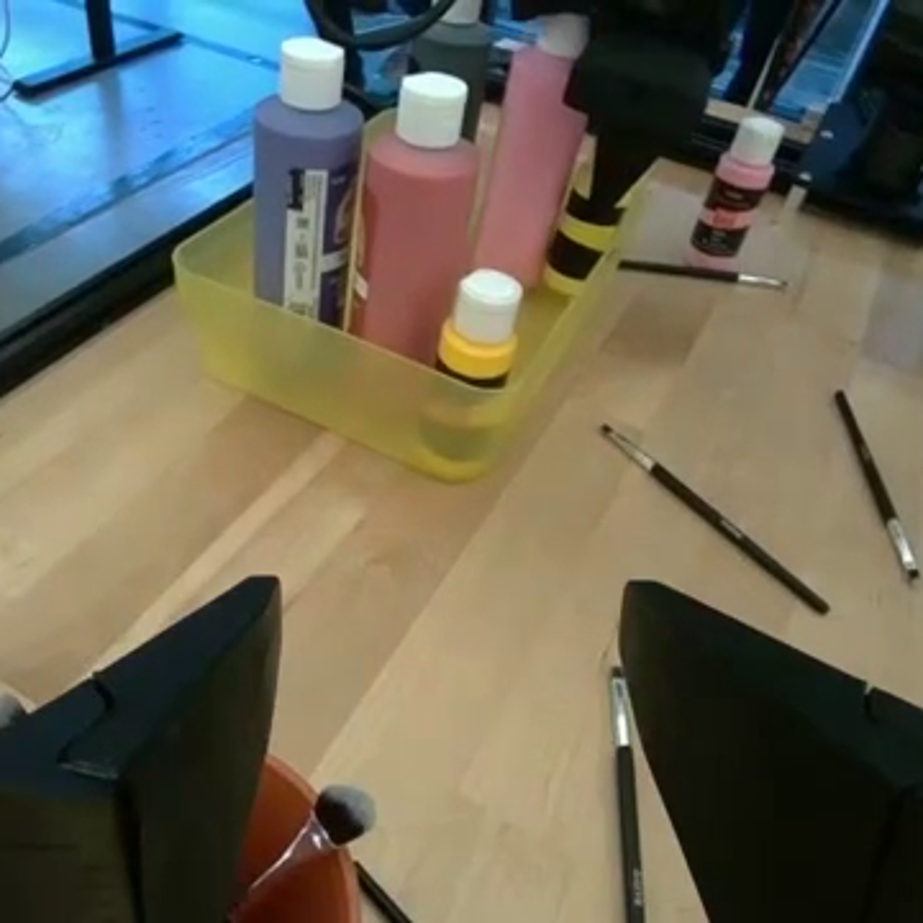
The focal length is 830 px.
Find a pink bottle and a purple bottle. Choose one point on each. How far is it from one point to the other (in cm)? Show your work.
Pink bottle: at (419, 162), depth ≈ 34.3 cm
Purple bottle: at (308, 126), depth ≈ 35.9 cm
Offset across the image ≈ 5.2 cm
Depth offset = 35.9 − 34.3 = 1.6 cm
Distance = √(offset across the image² + depth offset²) = √(5.2² + 1.6²) = 5.4 cm
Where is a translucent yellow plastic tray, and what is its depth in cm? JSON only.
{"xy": [373, 396], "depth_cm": 38.8}
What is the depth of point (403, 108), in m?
0.34
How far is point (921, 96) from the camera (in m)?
0.59
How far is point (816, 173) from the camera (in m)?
0.67
